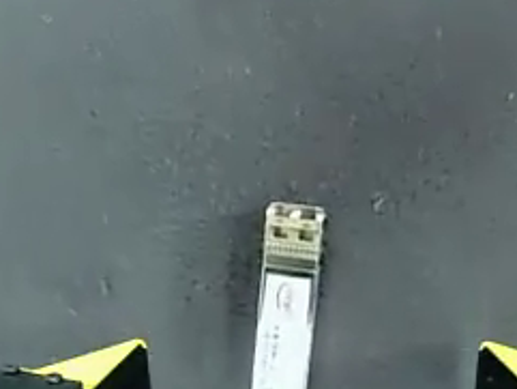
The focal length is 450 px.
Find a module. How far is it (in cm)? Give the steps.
Location: (284, 338)
Opposite edges: (259, 308), (317, 312)
Apparent size = √((317 − 259)² + (312 − 308)²) = 58 px
Real size ≈ 1.4 cm
Depth = focal length × real size / apparent size = 450 × 1.4 / 58 = 10.9 cm
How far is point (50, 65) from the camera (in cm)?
12.5
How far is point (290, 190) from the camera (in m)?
0.117
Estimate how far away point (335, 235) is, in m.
0.115
